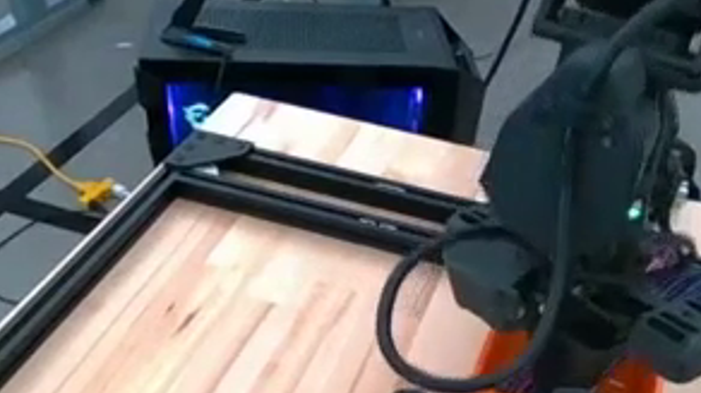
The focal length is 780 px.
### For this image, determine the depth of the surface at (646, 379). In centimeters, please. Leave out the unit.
48.6

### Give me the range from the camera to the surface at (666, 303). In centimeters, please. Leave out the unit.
37.1

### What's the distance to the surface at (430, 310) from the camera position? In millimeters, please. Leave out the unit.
614

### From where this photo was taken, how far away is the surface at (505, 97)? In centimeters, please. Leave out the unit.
264.4

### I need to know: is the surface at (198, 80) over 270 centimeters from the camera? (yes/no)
No

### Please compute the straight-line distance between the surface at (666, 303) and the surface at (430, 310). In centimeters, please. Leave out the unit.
26.3

